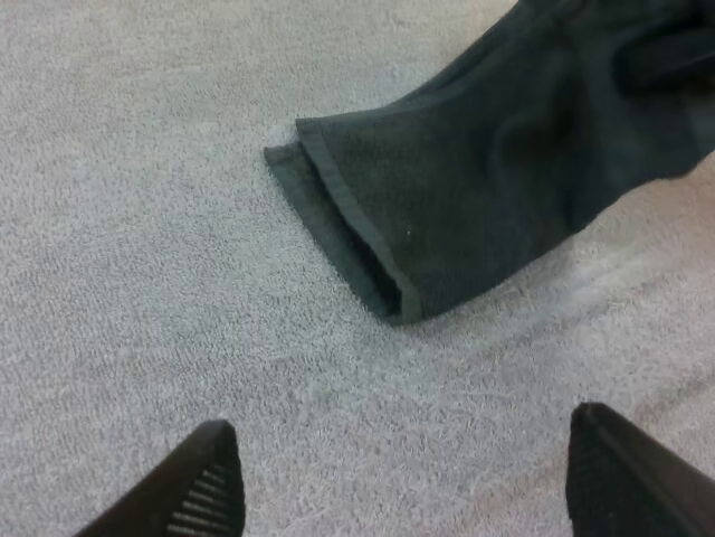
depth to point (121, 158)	35.9 centimetres
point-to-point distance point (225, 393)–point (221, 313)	4.1 centimetres
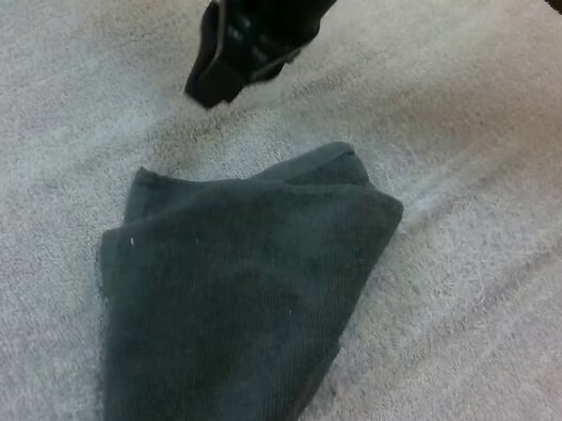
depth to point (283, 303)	34.6 centimetres
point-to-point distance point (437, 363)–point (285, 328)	10.2 centimetres
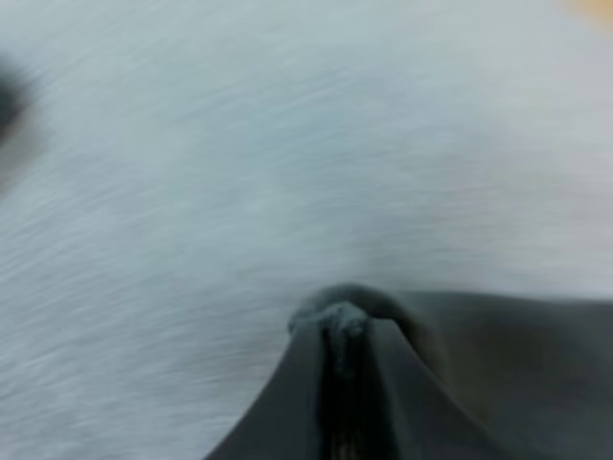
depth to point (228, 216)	30.8 centimetres
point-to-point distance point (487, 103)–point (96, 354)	25.2 centimetres
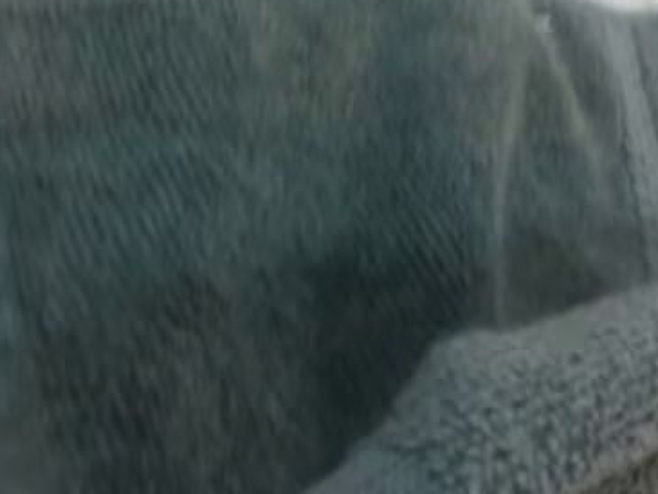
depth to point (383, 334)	17.4 centimetres
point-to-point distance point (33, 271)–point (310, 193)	5.0 centimetres
